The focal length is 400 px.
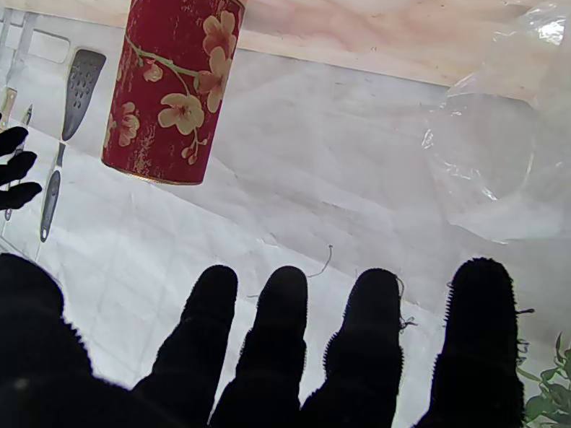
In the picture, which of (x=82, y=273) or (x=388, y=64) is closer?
(x=388, y=64)

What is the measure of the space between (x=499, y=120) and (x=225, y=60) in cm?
30.5

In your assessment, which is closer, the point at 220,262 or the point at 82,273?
the point at 220,262

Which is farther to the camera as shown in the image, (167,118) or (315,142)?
(315,142)

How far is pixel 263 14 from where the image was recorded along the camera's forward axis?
35.9cm

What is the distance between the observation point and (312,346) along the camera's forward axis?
0.530m

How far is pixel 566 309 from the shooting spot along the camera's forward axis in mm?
431

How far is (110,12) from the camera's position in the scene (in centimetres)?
51.9

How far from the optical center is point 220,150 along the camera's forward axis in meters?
0.566

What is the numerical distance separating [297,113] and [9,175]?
13.75 inches

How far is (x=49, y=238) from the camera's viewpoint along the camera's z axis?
0.711m

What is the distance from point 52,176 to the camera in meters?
0.700

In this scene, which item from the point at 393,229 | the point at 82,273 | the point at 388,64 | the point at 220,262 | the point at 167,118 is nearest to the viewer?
the point at 167,118

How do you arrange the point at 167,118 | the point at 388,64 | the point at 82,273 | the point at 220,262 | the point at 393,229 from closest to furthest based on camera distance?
the point at 167,118
the point at 388,64
the point at 393,229
the point at 220,262
the point at 82,273

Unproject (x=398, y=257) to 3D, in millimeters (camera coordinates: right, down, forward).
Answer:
(134, 52, 494)

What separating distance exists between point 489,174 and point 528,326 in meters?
0.166

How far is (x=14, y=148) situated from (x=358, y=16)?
35.0 cm

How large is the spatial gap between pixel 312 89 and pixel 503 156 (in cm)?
23.8

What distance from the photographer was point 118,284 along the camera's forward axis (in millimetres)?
645

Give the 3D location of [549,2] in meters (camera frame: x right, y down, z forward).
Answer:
(0.130, -0.105, 0.205)

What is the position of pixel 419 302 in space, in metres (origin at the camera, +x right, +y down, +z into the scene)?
(0.155, 0.104, 0.483)

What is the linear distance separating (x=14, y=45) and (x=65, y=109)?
0.616 ft

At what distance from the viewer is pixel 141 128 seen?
31.5 centimetres
